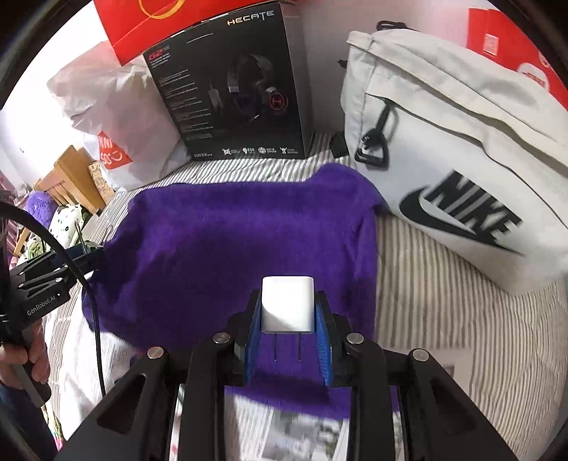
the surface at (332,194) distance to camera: 22.1 cm
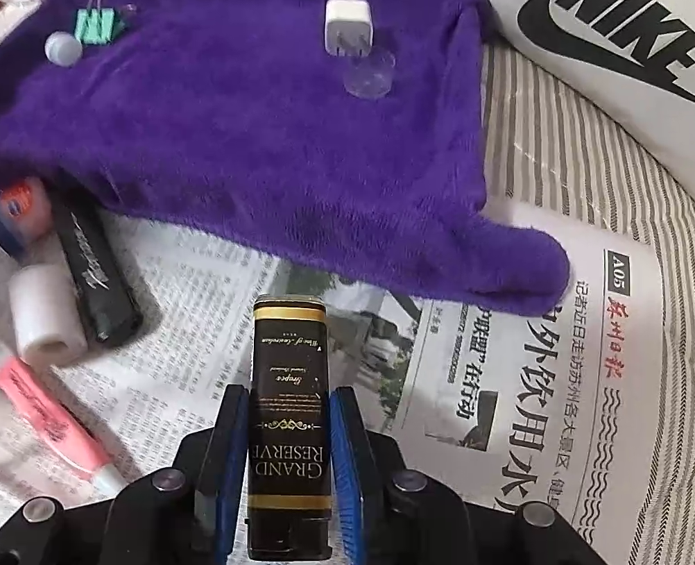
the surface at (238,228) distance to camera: 16.0 cm
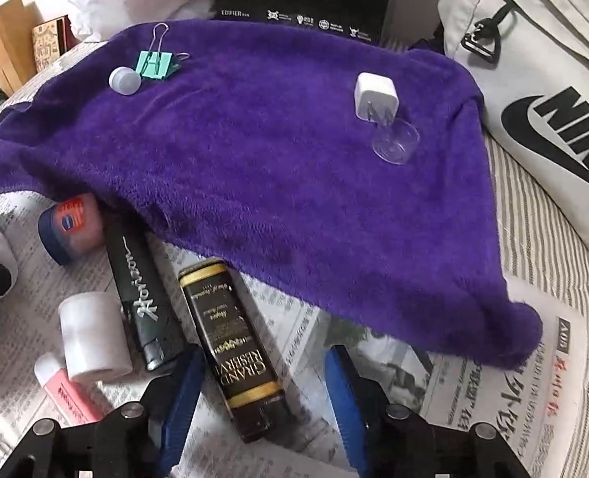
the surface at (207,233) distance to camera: 12.4 cm
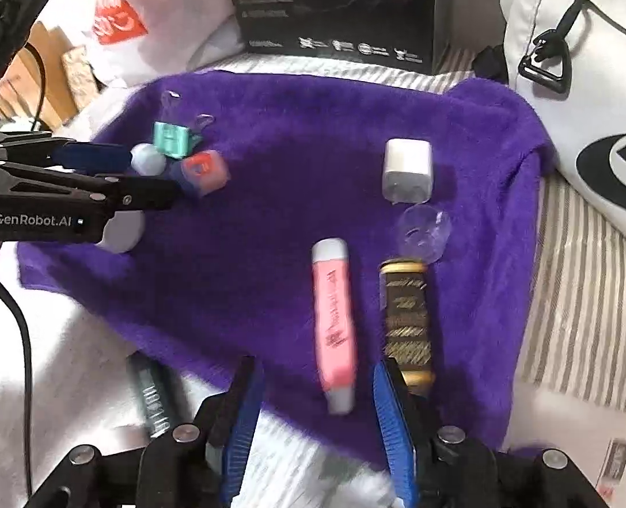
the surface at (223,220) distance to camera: 22.2 cm
